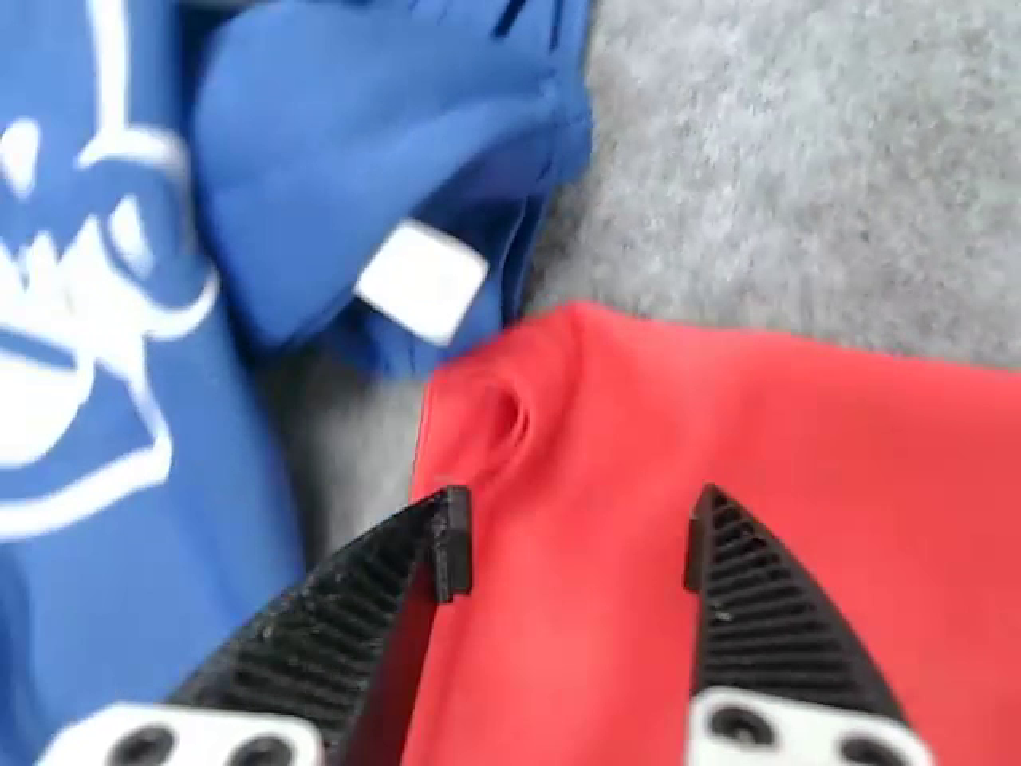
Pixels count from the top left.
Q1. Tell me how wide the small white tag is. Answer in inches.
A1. 0.6 inches

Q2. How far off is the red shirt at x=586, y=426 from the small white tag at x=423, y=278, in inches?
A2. 2.3 inches

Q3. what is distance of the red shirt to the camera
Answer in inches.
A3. 5.9 inches

